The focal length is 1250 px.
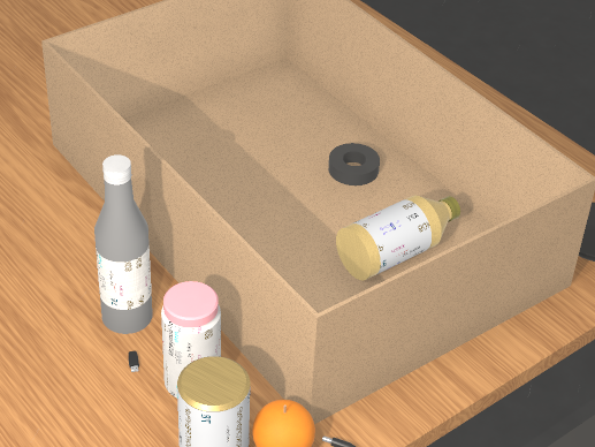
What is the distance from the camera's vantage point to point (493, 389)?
1.420m

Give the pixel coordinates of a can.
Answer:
(213, 415)

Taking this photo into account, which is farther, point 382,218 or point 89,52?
point 89,52

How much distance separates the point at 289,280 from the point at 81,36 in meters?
0.433

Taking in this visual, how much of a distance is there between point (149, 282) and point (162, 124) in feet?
1.269

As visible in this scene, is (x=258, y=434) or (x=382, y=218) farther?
(x=382, y=218)

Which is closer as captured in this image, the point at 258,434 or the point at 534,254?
the point at 258,434

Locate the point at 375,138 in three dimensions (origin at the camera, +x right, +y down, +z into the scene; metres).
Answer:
(0.110, -0.119, 1.756)

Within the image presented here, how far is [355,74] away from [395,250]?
35.0cm

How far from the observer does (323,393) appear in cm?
134.5

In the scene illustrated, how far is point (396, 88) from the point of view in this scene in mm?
1692

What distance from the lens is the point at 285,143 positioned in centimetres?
174.0

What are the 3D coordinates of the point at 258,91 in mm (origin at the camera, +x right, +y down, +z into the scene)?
(-57, -193, 1830)

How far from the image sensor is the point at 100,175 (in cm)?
161.3

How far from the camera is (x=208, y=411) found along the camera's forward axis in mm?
1241

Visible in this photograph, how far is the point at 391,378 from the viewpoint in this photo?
1415mm

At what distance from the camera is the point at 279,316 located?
4.351 ft

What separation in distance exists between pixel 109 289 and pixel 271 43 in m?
0.590

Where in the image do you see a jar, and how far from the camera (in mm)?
[189,328], 1308 mm
